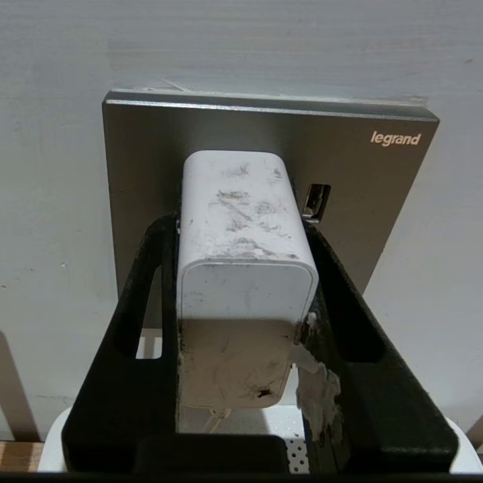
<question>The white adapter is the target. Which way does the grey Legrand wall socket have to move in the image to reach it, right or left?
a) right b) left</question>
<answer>b</answer>
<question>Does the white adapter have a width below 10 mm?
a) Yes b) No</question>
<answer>b</answer>
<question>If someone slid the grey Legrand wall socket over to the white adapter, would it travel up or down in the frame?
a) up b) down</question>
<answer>b</answer>
